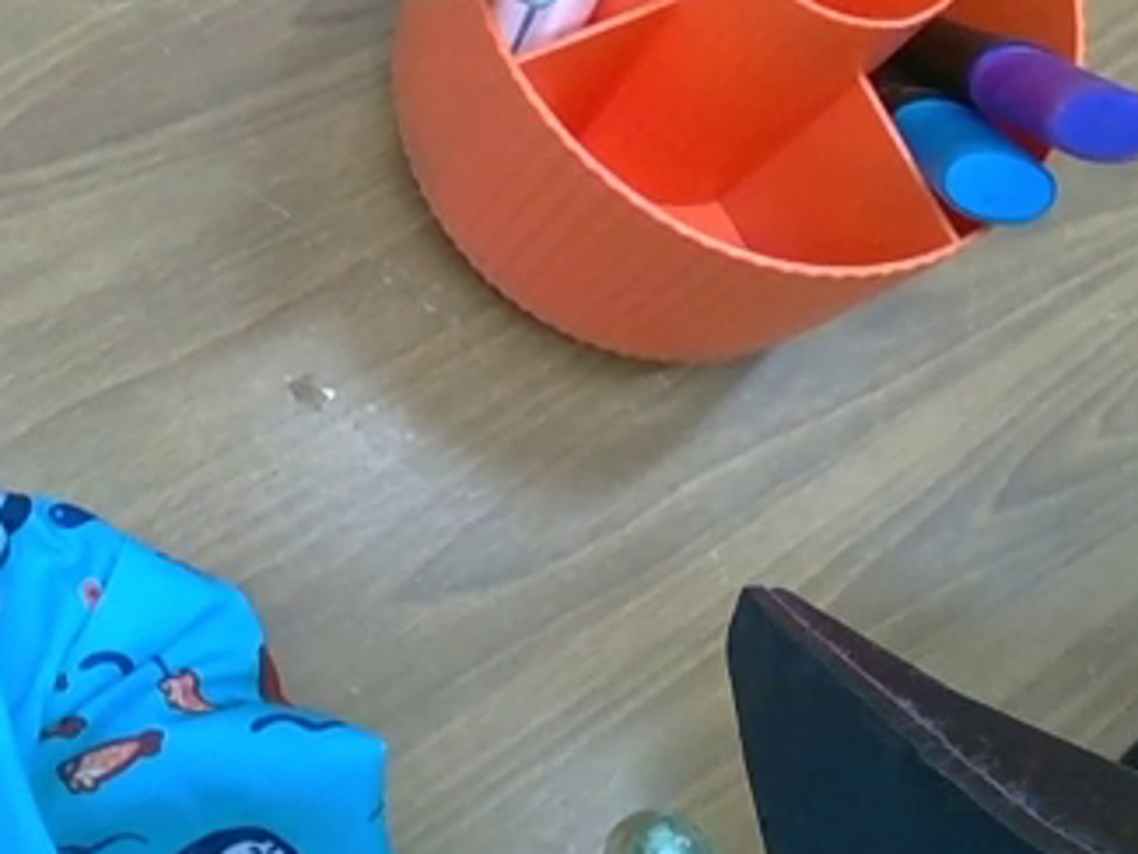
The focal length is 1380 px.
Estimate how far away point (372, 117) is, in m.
0.37
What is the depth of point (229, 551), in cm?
33.6
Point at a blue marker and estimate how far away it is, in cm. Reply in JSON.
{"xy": [971, 166], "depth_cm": 28.2}
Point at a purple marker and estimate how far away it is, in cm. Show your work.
Position in the image: (1027, 89)
Edge pixels: (1010, 132), (1048, 54)
Size in pixels = sqrt((1048 - 1010)**2 + (132 - 54)**2) = 87 px
Real size ~ 1.7 cm
Depth = focal length * real size / size in pixels = 1380 * 1.7 / 87 = 27.0 cm
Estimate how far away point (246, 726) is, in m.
0.29
